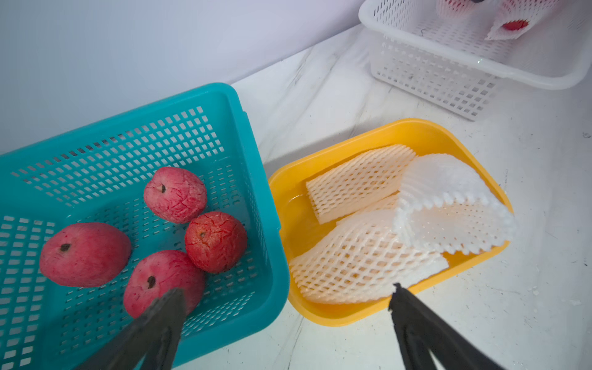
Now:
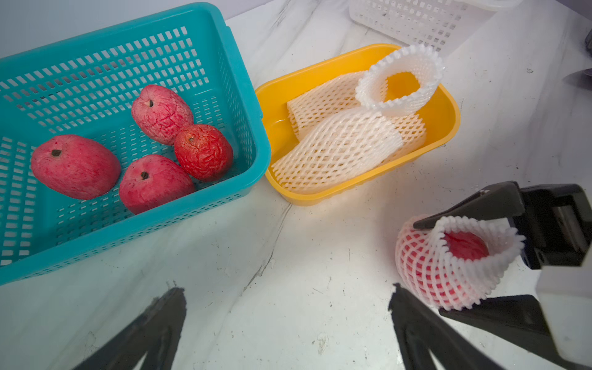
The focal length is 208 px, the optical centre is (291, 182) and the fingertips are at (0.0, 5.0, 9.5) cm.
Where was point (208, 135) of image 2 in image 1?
[220, 230]
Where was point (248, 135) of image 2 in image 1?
[263, 244]
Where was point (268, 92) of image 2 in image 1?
[284, 176]
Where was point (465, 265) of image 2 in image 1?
out of view
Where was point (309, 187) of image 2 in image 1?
[334, 296]
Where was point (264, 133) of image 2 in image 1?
[280, 251]
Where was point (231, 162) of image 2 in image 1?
[245, 248]
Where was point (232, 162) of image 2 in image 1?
[246, 247]
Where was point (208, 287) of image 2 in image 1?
out of view
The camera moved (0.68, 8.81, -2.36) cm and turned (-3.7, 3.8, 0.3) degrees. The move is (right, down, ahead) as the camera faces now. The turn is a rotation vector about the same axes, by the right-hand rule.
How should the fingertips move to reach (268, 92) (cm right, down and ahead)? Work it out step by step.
Match in image 1: (284, 176)
Lens distortion: small, but non-square pixels can throw off triangulation
Depth: about 27.9 cm
Right of the camera: about -3.1 cm
Down from the camera: about -11.2 cm
Offset = (right, down, depth) - fingertips = (-3.1, -11.2, 27.9) - (0.0, 5.0, 9.5) = (-3.1, -16.2, 18.4) cm
Between the fingers? no
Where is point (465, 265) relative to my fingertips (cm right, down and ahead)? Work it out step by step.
Match in image 1: out of view, so can't triangulate
Depth: about 16.1 cm
Right of the camera: about 13.5 cm
Down from the camera: about 6.0 cm
Offset = (right, down, depth) - fingertips = (13.5, 6.0, 16.1) - (0.0, 5.0, 9.5) = (13.5, 1.0, 6.6) cm
Between the fingers? no
